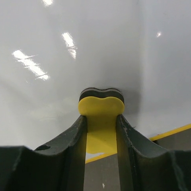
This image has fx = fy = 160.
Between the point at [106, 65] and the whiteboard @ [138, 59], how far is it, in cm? about 2.9 centimetres
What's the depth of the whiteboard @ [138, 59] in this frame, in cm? about 13.6 centimetres
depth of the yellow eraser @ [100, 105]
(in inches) about 5.4 inches
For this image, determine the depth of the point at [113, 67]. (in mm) about 141 millimetres
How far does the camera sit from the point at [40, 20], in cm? about 12.5 centimetres
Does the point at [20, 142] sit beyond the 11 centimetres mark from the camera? yes
